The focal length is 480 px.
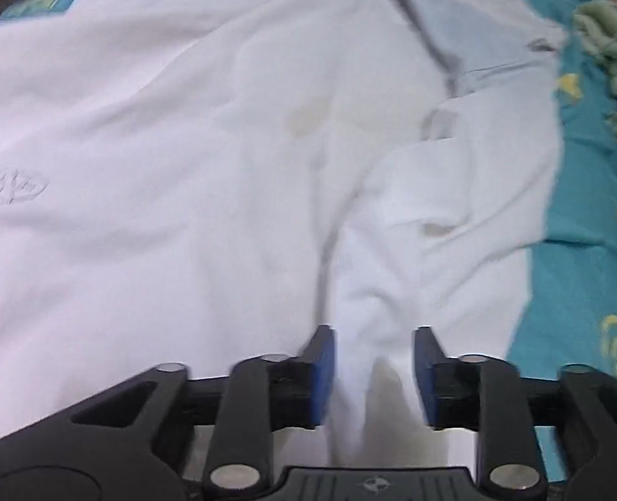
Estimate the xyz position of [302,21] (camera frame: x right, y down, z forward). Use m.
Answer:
(-0.008, -0.156, 0.300)

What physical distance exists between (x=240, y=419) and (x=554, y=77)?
0.455m

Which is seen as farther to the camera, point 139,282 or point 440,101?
point 440,101

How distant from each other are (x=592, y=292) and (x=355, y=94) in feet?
0.773

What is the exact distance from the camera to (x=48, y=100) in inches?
7.86

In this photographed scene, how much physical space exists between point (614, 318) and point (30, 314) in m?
0.400

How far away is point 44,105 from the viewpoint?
0.652 ft

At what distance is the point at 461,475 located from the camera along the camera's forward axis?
60 millimetres

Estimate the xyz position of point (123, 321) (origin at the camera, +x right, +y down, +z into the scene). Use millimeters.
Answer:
(-77, 30, 185)

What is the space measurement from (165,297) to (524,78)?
13.40 inches

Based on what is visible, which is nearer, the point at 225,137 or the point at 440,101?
the point at 225,137

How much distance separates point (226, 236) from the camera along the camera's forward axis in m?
0.216

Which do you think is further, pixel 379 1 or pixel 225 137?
pixel 379 1

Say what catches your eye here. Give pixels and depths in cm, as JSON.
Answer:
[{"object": "white shirt", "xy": [130, 137], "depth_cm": 21.4}]

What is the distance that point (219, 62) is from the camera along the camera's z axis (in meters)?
0.246

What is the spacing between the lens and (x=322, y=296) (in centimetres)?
21.9

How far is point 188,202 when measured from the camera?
215mm

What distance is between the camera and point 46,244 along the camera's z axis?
18.0 centimetres
